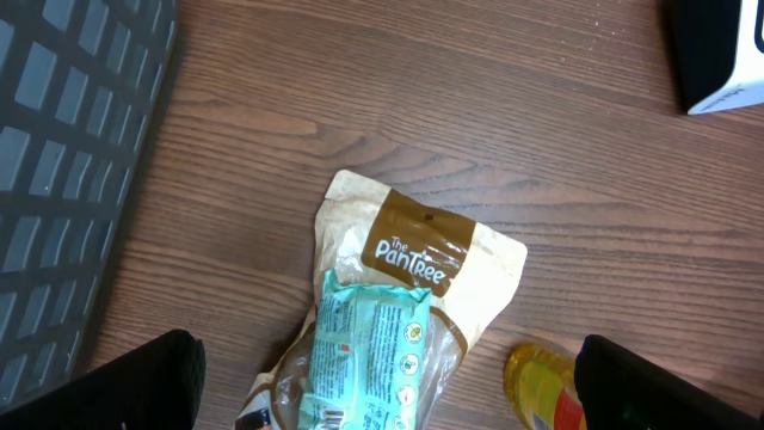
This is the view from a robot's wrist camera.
**Which side of the gripper, left or right, faces toward the yellow bottle at (540, 386) in the camera image?
(a) left
(b) right**
(b) right

**Suppose the teal packet at (367, 366) is rotated so it points at the yellow bottle at (540, 386). Does it then point right or left in the camera's view?
(a) right
(b) left**
(a) right

